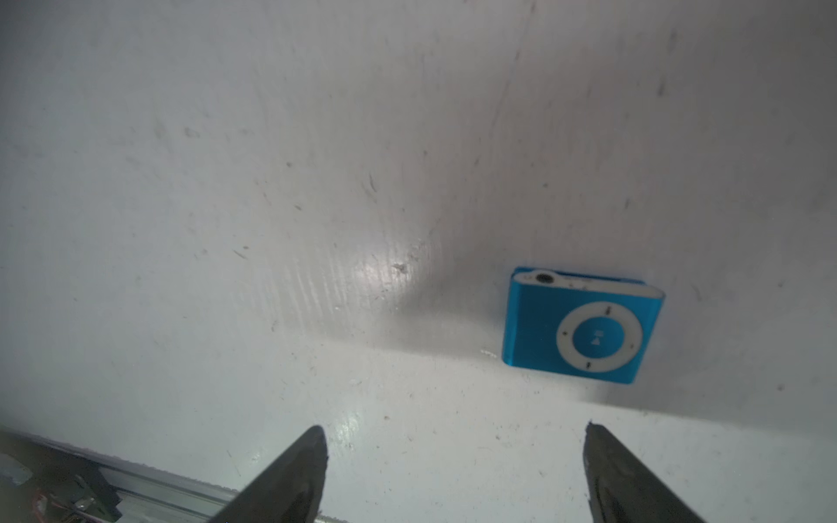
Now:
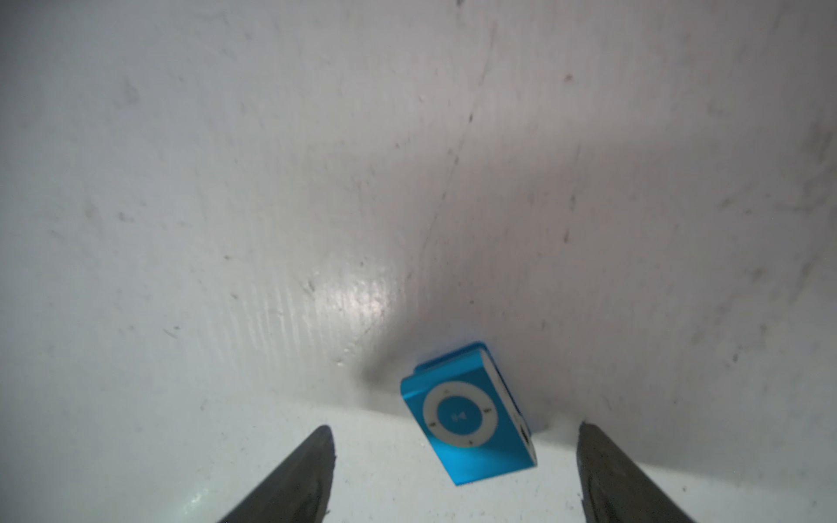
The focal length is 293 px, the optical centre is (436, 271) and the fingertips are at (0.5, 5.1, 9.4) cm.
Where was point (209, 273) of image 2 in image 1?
[272, 184]
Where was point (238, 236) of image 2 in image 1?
[297, 139]
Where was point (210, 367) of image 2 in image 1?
[280, 284]
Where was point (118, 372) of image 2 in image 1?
[198, 297]
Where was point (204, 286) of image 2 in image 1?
[269, 200]
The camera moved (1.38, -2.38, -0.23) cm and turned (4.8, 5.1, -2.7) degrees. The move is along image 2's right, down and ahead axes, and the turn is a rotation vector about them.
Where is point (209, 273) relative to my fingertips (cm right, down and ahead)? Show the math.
Match in image 1: (272, 184)
Lens distortion: small
Corrected for the turn = (272, 184) rotated by (-4.8, -5.1, 2.7) degrees = (244, 198)
Parallax in y = 198 - 273 = -75 px
Pixels from centre = 198 - 271 = -73 px
Depth = (focal length × move down - pixels from centre × move ahead) / parallax = (293 × (-2.38) - (-73) × (-0.23)) / (-75) = (-697.34 - 16.79) / (-75) = -714.13 / (-75) = 9.5 cm
Right of the camera = (x - centre x) × depth / focal length = (209 - 436) × 9.5 / 293 = -7.4 cm
Down from the camera = (y - centre y) × depth / focal length = (273 - 271) × 9.5 / 293 = 0.1 cm
Offset = (right, down, depth) - fingertips = (-7.4, 0.1, 9.5) - (0.5, 5.1, 9.4) = (-7.9, -5.0, 0.1) cm
Is that point where the fingertips would close? no
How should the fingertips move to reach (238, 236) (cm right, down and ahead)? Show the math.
Match in image 1: (297, 139)
Lens distortion: small
Corrected for the turn = (297, 139) rotated by (-4.8, -5.1, 2.7) degrees = (275, 155)
Parallax in y = 155 - 236 = -81 px
Pixels from centre = 155 - 271 = -116 px
Depth = (focal length × move down - pixels from centre × move ahead) / parallax = (293 × (-2.38) - (-116) × (-0.23)) / (-81) = (-697.34 - 26.68) / (-81) = -724.02 / (-81) = 8.9 cm
Right of the camera = (x - centre x) × depth / focal length = (238 - 436) × 8.9 / 293 = -6.0 cm
Down from the camera = (y - centre y) × depth / focal length = (236 - 271) × 8.9 / 293 = -1.1 cm
Offset = (right, down, depth) - fingertips = (-6.0, -1.1, 8.9) - (0.5, 5.1, 9.4) = (-6.5, -6.2, -0.5) cm
Is that point where the fingertips would close? no
